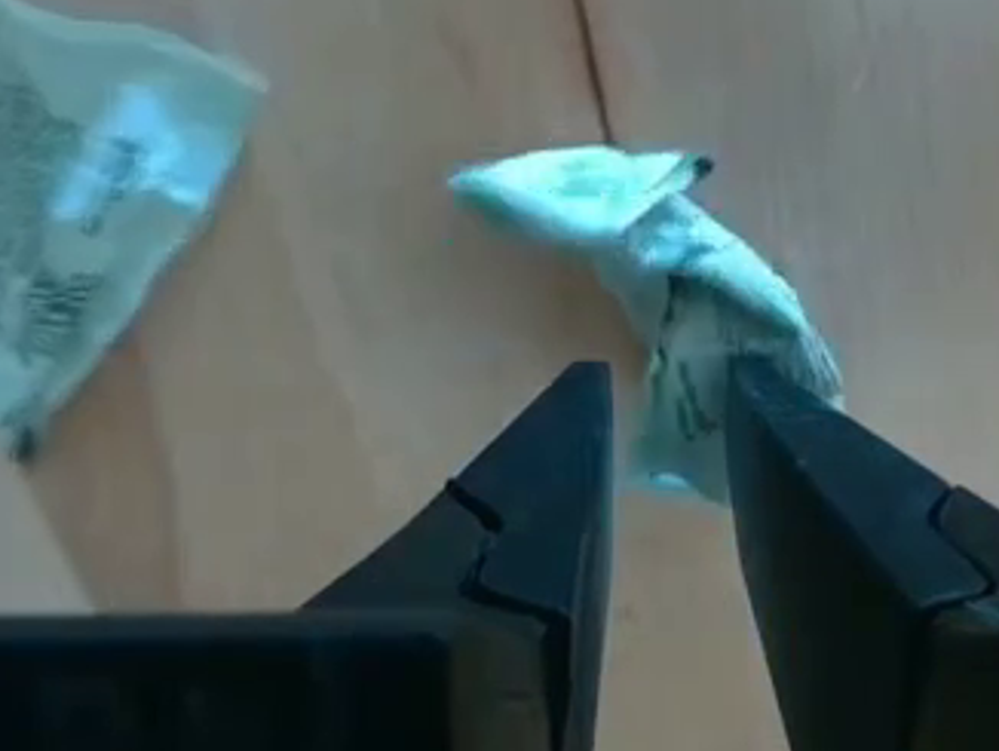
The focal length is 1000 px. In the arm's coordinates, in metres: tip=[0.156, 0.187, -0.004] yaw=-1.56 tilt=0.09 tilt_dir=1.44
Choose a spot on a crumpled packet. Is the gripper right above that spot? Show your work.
Crumpled packet: at (663, 268)
Spot straight below the gripper: (691, 398)
Offset right in the image ≈ -0.004 m
Offset up in the image ≈ 0.016 m
Image right, in the arm's axes = (cos(yaw), sin(yaw)) = (cos(-1.56), sin(-1.56)) = (0.011, -1.000)
Image up, in the arm's axes = (-sin(yaw), cos(yaw)) = (1.000, 0.011)
Move = offset right · image right + offset up · image up = -0.004 · (0.011, -1.000) + 0.016 · (1.000, 0.011) = (0.016, 0.004) m
New position = tip + move = (0.156, 0.187) + (0.016, 0.004) = (0.172, 0.191) m
Distance to move = √(0.016² + 0.004²) = 0.016 m
Lined up (within 0.02 m)? 0.016 < 0.02, so yes
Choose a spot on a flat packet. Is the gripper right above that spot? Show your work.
Flat packet: at (35, 252)
Spot straight below the gripper: (691, 398)
Offset right in the image ≈ -0.074 m
Offset up in the image ≈ 0.016 m
Image right, in the arm's axes = (cos(yaw), sin(yaw)) = (cos(-1.56), sin(-1.56)) = (0.011, -1.000)
Image up, in the arm's axes = (-sin(yaw), cos(yaw)) = (1.000, 0.011)
Move = offset right · image right + offset up · image up = -0.074 · (0.011, -1.000) + 0.016 · (1.000, 0.011) = (0.015, 0.074) m
New position = tip + move = (0.156, 0.187) + (0.015, 0.074) = (0.171, 0.261) m
Distance to move = √(0.015² + 0.074²) = 0.076 m
Lined up (within 0.02 m)? 0.076 ≥ 0.02, so no
